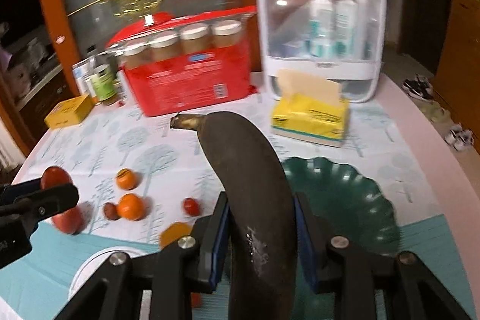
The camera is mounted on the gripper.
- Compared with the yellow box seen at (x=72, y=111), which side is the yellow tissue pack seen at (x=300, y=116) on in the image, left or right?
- right
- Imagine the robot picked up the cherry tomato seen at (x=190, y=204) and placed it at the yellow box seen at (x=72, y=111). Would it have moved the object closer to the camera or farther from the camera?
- farther
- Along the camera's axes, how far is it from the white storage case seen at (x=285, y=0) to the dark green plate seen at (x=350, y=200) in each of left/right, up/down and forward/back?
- right 83 millimeters, then down 366 millimeters, then back 92 millimeters
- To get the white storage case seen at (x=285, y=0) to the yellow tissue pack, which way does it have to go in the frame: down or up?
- down
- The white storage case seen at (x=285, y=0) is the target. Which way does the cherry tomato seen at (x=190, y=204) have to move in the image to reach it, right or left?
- right
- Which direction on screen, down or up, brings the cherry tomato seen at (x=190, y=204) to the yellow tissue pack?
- up
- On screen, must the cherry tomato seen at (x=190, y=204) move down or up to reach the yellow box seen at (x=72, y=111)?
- up
